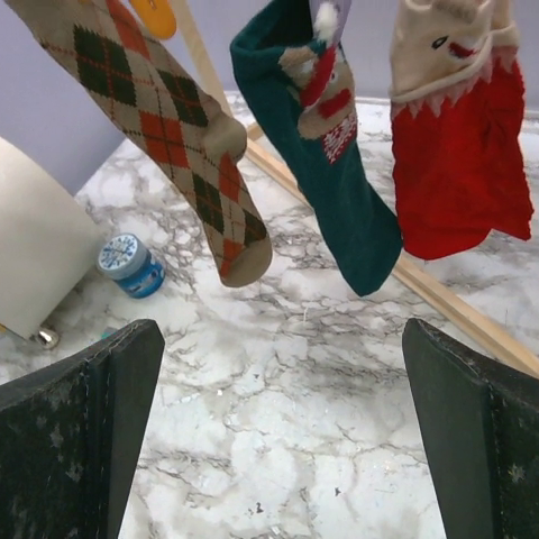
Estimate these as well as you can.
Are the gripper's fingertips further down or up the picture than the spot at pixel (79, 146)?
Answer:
Down.
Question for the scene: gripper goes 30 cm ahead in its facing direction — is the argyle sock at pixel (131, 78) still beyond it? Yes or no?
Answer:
No.
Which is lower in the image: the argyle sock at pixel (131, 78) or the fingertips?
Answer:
The fingertips.
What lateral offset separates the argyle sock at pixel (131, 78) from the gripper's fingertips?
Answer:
Left by 9.6 cm.
